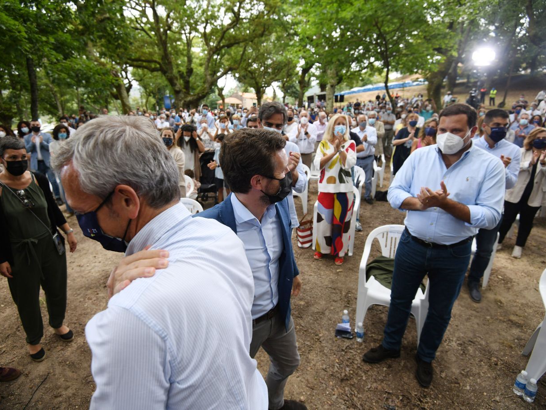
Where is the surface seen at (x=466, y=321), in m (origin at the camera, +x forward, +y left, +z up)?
(3.42, -2.16, -1.30)

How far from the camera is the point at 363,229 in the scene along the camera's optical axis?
19.0 feet

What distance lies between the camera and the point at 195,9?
1932cm

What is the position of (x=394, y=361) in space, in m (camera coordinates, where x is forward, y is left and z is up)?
(2.88, -1.15, -1.49)

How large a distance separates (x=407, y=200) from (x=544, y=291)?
1.41 metres

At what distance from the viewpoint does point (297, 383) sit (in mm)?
2670

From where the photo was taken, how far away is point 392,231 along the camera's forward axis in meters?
3.41

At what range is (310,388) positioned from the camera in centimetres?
262

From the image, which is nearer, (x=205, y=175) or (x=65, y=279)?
(x=65, y=279)

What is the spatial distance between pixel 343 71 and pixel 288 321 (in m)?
15.4

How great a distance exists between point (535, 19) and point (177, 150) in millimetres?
32574

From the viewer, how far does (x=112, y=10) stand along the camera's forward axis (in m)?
8.66

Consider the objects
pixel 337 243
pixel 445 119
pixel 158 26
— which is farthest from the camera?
pixel 158 26

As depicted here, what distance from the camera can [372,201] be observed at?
7090 millimetres

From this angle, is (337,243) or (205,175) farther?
(205,175)

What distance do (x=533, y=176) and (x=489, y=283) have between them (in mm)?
1673

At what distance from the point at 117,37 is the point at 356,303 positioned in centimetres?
1076

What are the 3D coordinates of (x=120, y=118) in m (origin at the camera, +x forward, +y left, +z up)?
(0.98, 0.51, 0.29)

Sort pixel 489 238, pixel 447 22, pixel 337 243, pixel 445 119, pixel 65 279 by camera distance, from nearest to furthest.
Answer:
pixel 445 119 < pixel 65 279 < pixel 489 238 < pixel 337 243 < pixel 447 22

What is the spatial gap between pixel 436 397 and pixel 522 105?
728 inches

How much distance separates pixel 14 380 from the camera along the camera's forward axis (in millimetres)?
2663

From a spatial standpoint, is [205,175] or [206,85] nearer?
[205,175]

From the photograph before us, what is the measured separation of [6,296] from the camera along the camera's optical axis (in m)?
3.88
